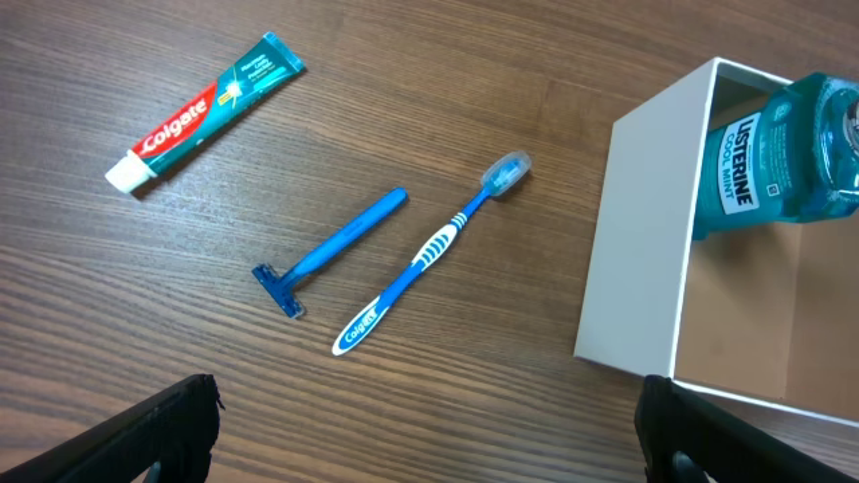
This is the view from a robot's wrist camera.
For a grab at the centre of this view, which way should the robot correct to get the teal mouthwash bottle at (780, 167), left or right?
Right

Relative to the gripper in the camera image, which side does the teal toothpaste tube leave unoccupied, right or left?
Right

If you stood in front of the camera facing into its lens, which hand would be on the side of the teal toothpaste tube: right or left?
Right

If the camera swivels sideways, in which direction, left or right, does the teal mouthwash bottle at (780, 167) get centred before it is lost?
Right

